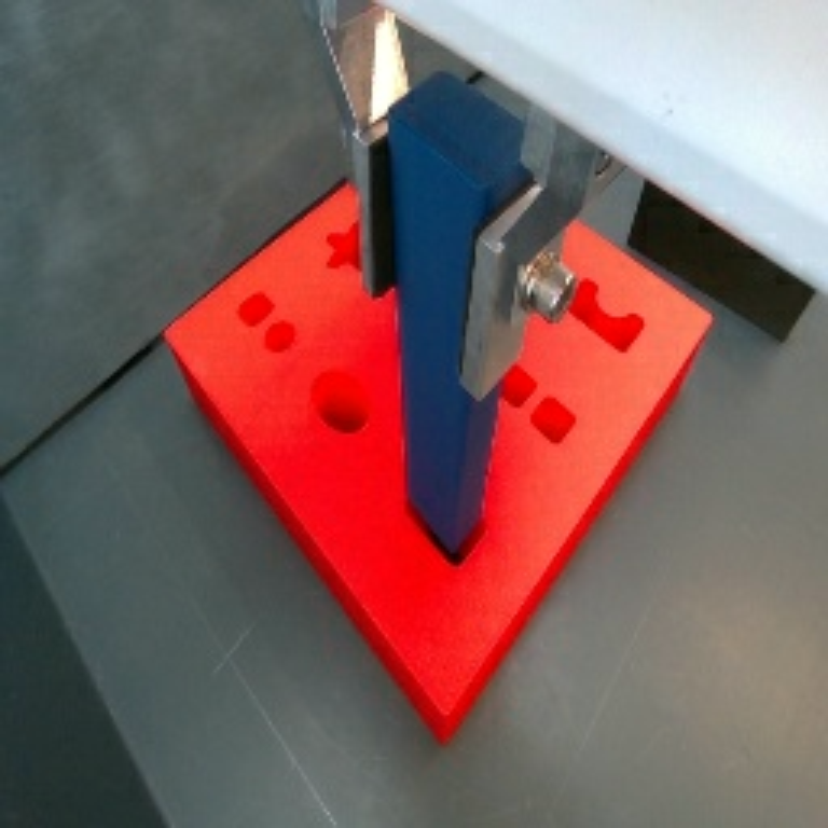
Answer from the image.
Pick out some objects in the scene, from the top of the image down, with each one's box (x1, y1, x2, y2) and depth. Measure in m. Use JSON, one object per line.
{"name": "black block", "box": [631, 184, 815, 340], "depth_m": 0.366}
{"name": "red board with holes", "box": [165, 188, 708, 741], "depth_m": 0.285}

